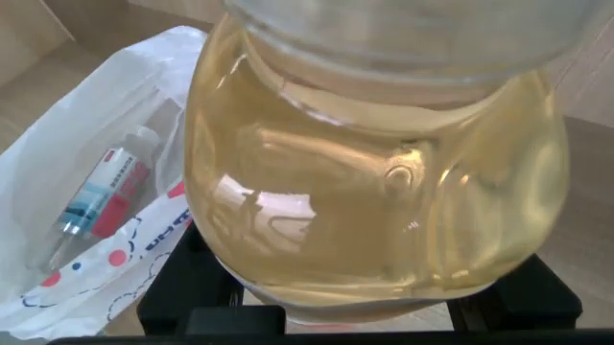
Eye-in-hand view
Say which is more distant from the camera: the spot at (20, 168) or the spot at (66, 289). Tell me briefly.

Farther: the spot at (20, 168)

What is the distance between the camera and the bag at (86, 200)? Answer in cm. Tell me briefly.

The bag at (86, 200) sits about 34.8 cm away.

Find the depth of the spot at (29, 234). Answer in cm. Tell me briefly.

Estimated at 31.5 cm.

What is the distance between the camera and the spot at (568, 256)? Answer in cm. Tell me briefly.

Estimated at 32.4 cm.

How much further from the lens than the spot at (116, 236) is the spot at (76, 206)? Answer in cm. Tell me briefly.

The spot at (76, 206) is farther by 6.7 cm.

How far is the spot at (566, 229) from where the picture was taken? Answer in cm. Tell me briefly.

Depth: 34.1 cm.

